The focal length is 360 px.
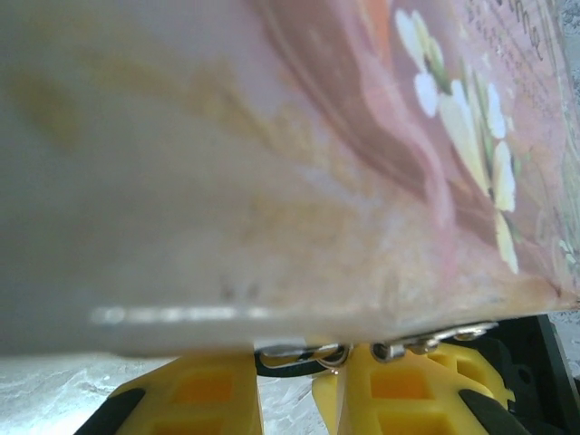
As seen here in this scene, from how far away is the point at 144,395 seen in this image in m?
0.061

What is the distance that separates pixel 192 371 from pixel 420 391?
0.143ft

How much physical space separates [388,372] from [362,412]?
0.055 ft

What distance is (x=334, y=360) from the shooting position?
0.076 metres

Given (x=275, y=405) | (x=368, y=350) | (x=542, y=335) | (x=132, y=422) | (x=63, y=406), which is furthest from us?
(x=275, y=405)

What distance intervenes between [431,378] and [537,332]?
0.109 m

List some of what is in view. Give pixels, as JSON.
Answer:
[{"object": "pink box", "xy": [273, 163]}]

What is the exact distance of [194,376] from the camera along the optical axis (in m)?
0.070

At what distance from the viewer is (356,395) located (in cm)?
6.0

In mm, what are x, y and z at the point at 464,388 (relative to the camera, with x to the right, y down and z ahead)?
(30, 30, 63)

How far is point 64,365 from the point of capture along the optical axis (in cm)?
11.7

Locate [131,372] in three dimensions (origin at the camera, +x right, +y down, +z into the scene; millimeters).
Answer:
(-62, 59, 135)

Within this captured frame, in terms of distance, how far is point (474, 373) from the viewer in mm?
128

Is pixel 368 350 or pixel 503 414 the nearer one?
pixel 503 414

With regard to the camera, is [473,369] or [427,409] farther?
[473,369]

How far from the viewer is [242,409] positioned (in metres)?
0.057

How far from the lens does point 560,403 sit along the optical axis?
4.93 inches
